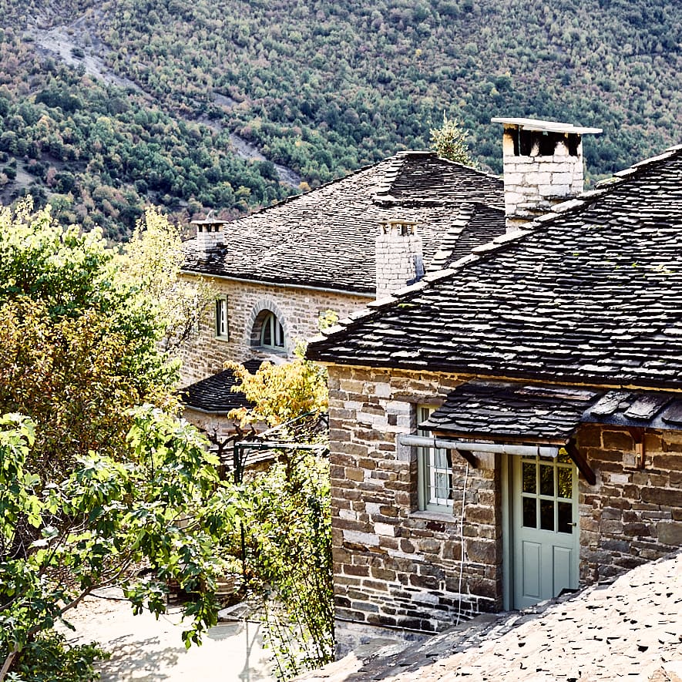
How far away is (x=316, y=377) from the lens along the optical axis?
63.4 ft

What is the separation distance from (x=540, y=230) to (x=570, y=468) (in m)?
3.50

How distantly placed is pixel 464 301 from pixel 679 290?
2286 millimetres

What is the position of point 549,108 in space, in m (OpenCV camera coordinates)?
(10.50, -11.70, 57.62)

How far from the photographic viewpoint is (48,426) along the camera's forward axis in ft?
48.6

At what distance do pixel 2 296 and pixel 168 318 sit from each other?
9501 millimetres

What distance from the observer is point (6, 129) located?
5097 centimetres

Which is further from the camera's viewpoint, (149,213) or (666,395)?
(149,213)

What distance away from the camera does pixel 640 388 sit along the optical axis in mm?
10430

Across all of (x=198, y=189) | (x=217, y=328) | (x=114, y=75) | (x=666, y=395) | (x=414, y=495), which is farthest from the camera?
(x=114, y=75)

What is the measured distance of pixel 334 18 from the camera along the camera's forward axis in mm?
71062

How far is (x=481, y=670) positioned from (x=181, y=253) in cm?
2281

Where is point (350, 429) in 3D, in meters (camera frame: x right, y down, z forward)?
(0.10, 0.97, 12.55)

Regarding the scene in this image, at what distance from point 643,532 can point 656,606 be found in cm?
281

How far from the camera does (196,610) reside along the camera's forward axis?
1030 centimetres

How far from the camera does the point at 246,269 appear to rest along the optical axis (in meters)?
28.1

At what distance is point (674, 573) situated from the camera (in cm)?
898

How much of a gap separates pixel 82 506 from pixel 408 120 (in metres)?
51.0

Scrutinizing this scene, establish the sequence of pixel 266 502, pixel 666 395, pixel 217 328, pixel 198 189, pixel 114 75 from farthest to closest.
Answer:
pixel 114 75
pixel 198 189
pixel 217 328
pixel 266 502
pixel 666 395

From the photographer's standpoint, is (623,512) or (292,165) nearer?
(623,512)

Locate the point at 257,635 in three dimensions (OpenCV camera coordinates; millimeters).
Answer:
(-1243, 4355, 16953)

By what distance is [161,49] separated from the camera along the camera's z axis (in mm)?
65125

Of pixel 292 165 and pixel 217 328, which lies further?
pixel 292 165
